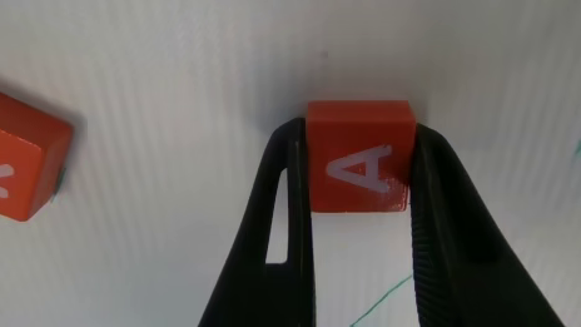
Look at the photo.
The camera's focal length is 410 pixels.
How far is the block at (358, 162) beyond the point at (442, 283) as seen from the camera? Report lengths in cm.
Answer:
3.1 cm.
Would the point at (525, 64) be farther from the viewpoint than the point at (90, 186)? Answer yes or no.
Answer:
No.
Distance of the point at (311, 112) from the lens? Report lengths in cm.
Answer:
10.9 cm.
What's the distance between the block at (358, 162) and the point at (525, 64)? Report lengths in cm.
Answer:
5.4 cm.
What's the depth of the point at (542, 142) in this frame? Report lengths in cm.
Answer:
11.8 cm.
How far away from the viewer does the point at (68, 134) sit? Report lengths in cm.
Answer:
12.5 cm.
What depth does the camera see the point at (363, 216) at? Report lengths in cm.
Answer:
13.6 cm.
